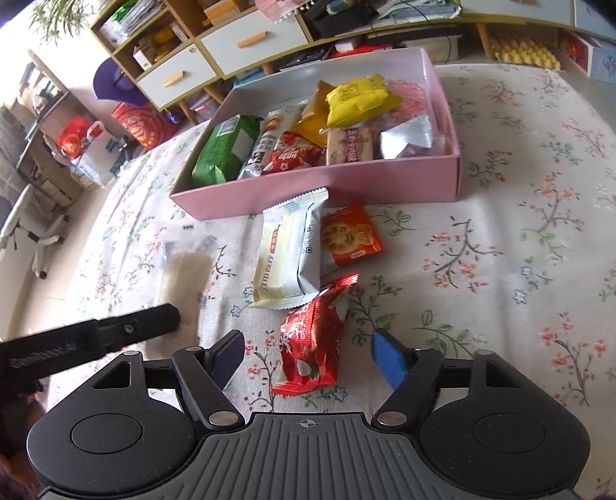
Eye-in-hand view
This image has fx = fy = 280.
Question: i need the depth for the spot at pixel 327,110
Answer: about 25.4 cm

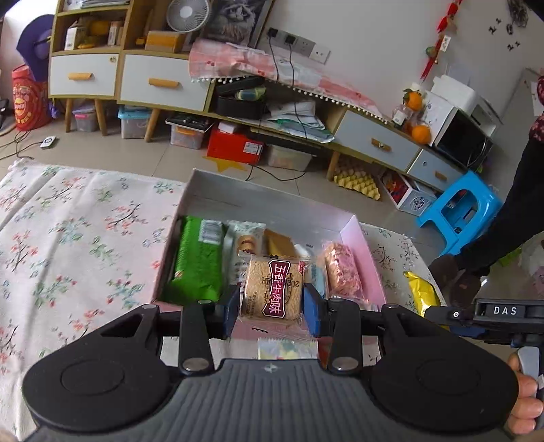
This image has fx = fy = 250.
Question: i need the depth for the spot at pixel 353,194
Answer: about 120.9 cm

